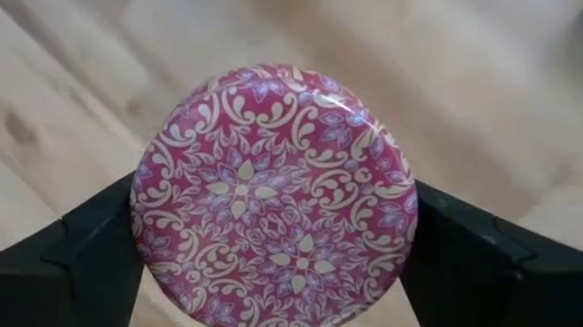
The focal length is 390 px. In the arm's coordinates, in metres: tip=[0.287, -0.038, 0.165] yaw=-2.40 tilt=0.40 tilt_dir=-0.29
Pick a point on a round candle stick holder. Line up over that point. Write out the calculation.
Round candle stick holder: at (272, 198)
Going straight down, the gripper lands at: (272, 184)
Error right in the image: about 0.003 m
Error up in the image: about 0.002 m
Image right, in the arm's axes = (cos(yaw), sin(yaw)) = (cos(-2.40), sin(-2.40)) = (-0.737, -0.675)
Image up, in the arm's axes = (-sin(yaw), cos(yaw)) = (0.675, -0.737)
Move = error right * image right + error up * image up = 0.003 * (-0.737, -0.675) + 0.002 * (0.675, -0.737) = (-0.001, -0.003) m
New position = tip + move = (0.287, -0.038) + (-0.001, -0.003) = (0.286, -0.041) m
Distance to move = sqrt((-0.001)^2 + (-0.003)^2) = 0.003 m
Lined up to begin with (within 0.02 m)? 0.003 < 0.02, so yes
